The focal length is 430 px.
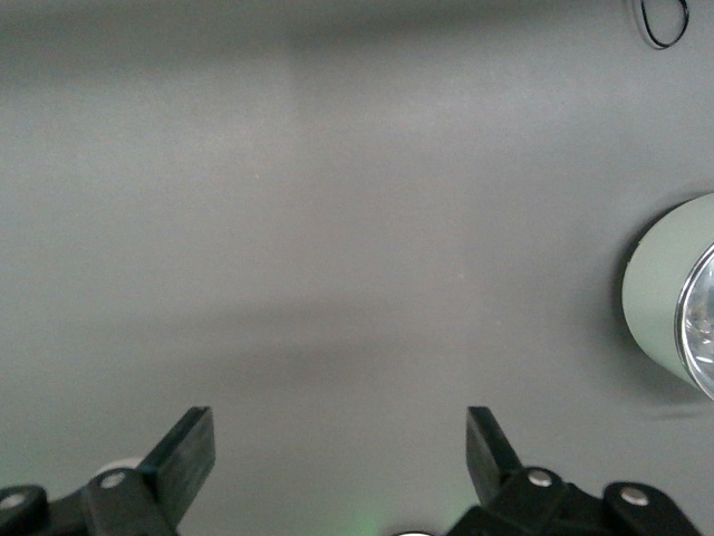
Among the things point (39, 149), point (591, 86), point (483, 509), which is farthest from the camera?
point (39, 149)

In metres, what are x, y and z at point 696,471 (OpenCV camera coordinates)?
(0.495, 0.297, 0.630)

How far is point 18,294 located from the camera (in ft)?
2.151

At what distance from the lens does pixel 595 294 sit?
587mm

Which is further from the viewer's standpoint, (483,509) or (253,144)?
(253,144)

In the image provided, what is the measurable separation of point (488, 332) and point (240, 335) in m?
0.360

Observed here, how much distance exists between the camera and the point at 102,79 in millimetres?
577

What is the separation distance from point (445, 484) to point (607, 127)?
557 mm

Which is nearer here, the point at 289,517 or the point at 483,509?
the point at 483,509

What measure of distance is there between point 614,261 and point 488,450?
55.1cm

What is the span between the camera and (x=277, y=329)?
2.078 ft

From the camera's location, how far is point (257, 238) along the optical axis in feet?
1.990

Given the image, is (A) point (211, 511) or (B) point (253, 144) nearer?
(B) point (253, 144)

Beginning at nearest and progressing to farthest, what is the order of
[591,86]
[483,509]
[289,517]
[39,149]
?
[483,509] < [591,86] < [39,149] < [289,517]

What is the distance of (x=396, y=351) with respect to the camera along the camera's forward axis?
0.626m

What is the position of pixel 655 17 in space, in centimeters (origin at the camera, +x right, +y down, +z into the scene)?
(35.3, -30.1, 51.1)

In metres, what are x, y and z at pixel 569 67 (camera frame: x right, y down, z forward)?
(0.259, -0.250, 0.530)

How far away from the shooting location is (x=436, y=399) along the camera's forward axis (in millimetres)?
637

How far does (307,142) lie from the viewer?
0.573 metres

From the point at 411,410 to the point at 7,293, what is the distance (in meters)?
0.642

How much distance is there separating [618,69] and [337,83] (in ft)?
1.143

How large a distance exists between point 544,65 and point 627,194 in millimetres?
197

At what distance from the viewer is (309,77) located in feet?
1.825
